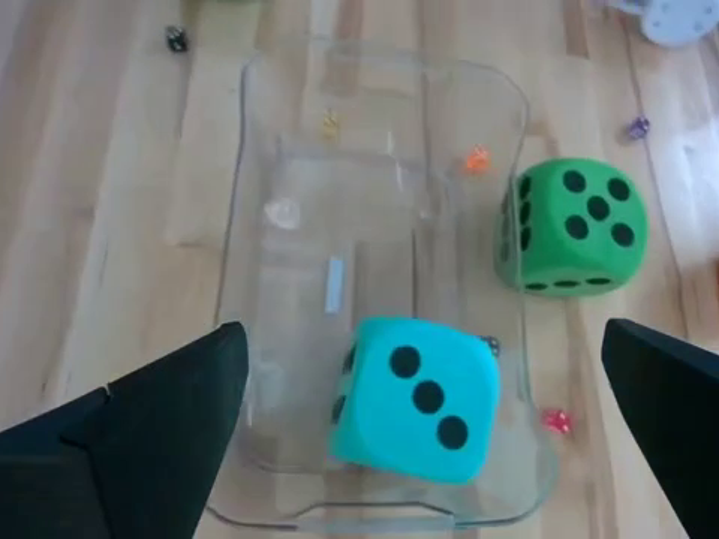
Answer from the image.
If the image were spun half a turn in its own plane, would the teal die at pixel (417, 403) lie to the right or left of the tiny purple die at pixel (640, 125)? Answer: right
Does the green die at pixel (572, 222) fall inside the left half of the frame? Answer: no
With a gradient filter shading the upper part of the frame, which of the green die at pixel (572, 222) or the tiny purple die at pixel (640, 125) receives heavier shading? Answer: the tiny purple die
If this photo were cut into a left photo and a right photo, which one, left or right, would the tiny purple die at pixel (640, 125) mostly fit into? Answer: right
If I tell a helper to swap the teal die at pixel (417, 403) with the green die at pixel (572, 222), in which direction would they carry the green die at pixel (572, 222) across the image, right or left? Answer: left
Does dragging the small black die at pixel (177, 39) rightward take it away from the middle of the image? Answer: no
